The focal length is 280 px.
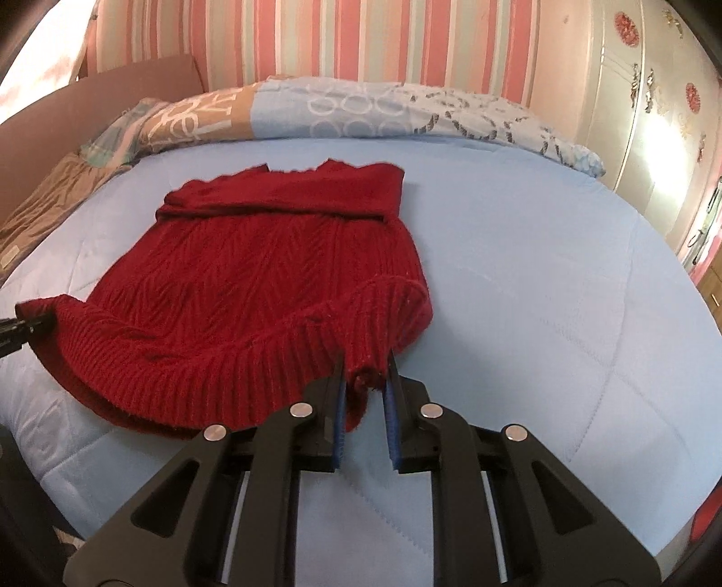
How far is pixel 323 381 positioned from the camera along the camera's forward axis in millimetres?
93

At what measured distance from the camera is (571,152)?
2.325ft

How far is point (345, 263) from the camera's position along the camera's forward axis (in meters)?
0.300

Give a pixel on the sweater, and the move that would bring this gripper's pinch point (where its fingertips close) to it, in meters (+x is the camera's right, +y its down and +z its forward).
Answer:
(253,280), offset (-0.113, -0.045, 0.145)

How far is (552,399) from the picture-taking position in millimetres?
190

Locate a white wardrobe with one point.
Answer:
[654,113]

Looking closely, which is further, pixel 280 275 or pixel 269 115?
pixel 269 115

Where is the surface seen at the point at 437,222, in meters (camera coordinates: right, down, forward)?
(0.111, -0.097, 0.391)

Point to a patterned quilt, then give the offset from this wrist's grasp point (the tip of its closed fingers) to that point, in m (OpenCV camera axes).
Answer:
[361, 109], offset (0.000, -0.570, 0.576)

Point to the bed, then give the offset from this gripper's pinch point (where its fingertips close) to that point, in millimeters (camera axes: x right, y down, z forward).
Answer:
(542, 271), offset (242, -60, 188)

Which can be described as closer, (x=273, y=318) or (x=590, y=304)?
(x=273, y=318)

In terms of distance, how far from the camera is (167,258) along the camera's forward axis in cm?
30.4

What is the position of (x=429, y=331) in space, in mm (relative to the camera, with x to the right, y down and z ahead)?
(62, 39, 247)

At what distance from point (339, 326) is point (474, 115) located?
88.7cm

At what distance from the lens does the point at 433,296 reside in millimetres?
280

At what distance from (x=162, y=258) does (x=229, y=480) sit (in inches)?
13.90

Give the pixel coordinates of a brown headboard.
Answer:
(113, 95)

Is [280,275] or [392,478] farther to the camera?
[280,275]

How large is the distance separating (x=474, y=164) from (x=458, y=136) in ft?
0.579

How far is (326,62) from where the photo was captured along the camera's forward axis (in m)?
1.298

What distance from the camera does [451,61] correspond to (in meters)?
1.209

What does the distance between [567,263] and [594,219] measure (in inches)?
11.50
